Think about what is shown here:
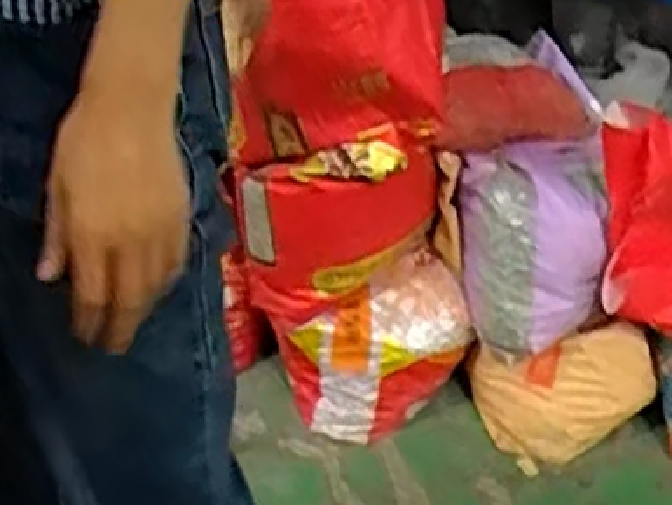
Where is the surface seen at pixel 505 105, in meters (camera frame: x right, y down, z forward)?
(0.229, -0.198, 1.492)

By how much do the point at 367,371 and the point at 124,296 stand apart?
0.902 meters

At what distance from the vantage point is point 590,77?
1.726 m

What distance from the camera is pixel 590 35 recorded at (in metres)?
1.690

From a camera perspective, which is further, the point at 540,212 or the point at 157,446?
the point at 540,212

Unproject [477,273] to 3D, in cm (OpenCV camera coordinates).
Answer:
(18.9, 2.8, 146.9)

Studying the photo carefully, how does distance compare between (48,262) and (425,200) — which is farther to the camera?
(425,200)

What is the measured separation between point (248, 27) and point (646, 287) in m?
0.602

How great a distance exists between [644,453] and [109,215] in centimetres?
114.1

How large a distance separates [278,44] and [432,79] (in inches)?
7.78

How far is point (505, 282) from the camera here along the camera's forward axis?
1.424 meters

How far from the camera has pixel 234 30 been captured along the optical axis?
1.437 m

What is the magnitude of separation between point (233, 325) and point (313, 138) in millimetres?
325

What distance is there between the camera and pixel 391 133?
136.1cm

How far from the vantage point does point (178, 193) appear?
0.571 metres

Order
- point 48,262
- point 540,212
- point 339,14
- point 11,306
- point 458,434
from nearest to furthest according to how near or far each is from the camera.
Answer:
point 48,262
point 11,306
point 339,14
point 540,212
point 458,434

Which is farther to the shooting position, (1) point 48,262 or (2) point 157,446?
(2) point 157,446

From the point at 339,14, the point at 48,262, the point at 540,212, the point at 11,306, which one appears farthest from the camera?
the point at 540,212

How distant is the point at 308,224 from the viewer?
4.703 ft

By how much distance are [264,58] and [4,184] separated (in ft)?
1.939

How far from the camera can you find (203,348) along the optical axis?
0.768 metres

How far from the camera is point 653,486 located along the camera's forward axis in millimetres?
1485

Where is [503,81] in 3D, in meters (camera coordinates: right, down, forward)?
(0.230, -0.234, 1.510)
